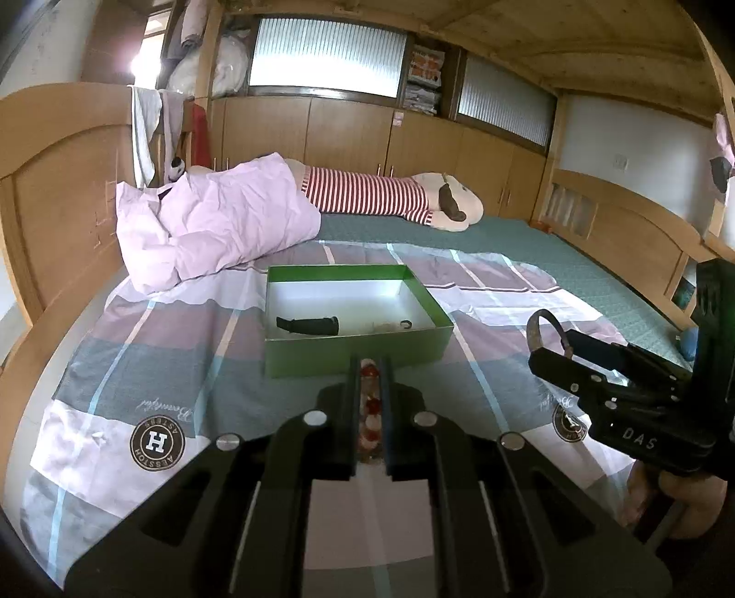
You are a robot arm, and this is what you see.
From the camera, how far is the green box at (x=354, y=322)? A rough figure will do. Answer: 50 cm
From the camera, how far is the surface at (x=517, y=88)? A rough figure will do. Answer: 115 cm
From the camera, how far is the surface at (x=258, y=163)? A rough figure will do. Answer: 73 cm
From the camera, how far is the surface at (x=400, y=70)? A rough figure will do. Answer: 106 cm
